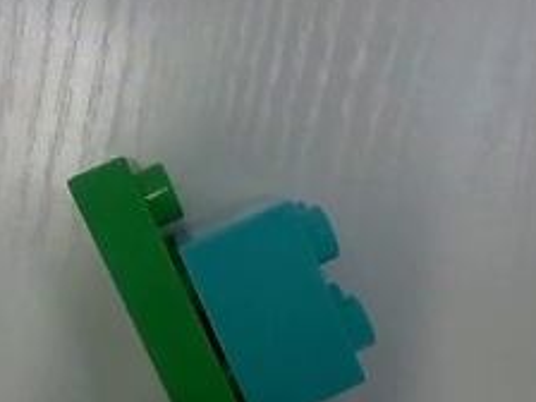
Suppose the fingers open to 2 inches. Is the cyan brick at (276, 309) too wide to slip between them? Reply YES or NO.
NO
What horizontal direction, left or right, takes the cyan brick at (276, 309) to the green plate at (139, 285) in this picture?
left
